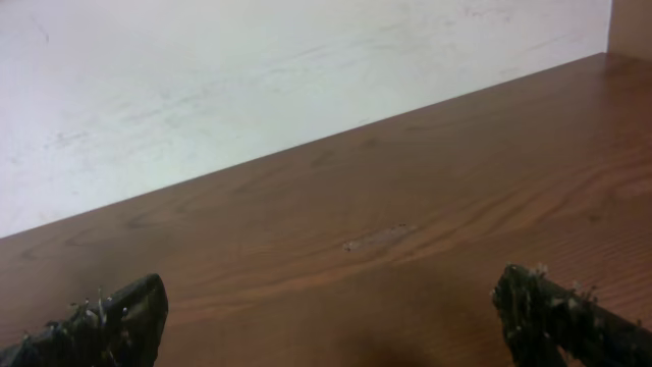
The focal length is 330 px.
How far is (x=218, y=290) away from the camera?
13.93 inches

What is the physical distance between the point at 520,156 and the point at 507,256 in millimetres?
166

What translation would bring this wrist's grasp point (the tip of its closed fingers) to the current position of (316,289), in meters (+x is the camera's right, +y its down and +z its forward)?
(-0.006, 0.068, 0.223)

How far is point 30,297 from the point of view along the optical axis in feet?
1.447

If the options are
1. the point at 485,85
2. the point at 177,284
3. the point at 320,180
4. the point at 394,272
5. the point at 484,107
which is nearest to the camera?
the point at 394,272

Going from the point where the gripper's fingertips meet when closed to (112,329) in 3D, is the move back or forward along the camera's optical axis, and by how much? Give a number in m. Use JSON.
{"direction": "back", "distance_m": 0.023}

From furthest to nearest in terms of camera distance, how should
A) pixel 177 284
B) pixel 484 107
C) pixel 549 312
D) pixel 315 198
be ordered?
pixel 484 107
pixel 315 198
pixel 177 284
pixel 549 312

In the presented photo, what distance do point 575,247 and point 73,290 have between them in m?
0.565

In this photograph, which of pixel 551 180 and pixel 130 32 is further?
pixel 130 32

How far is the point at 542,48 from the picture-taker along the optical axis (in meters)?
0.563

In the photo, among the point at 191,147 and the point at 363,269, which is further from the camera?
the point at 191,147

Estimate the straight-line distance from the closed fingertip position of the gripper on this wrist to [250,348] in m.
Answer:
0.225

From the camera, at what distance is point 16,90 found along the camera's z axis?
52.2cm

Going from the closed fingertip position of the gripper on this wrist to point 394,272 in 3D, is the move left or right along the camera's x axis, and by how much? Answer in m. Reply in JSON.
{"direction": "right", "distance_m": 0.067}

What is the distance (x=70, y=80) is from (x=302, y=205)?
42.7 centimetres

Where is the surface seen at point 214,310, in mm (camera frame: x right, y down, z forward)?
(-109, 129, 331)

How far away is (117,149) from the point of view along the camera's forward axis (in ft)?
1.909

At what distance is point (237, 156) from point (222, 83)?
0.133 meters

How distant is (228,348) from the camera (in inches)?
11.36

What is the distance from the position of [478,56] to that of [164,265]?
1.916 ft

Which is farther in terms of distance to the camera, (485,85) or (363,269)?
(485,85)

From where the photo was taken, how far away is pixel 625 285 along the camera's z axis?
0.239m

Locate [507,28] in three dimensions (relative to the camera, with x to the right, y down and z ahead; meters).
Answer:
(0.306, -0.255, 0.543)

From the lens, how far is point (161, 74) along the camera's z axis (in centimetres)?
52.7

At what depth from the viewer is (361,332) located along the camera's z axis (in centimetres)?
26.7

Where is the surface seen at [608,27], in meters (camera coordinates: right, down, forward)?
(0.484, -0.263, 0.555)

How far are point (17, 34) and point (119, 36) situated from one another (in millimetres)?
144
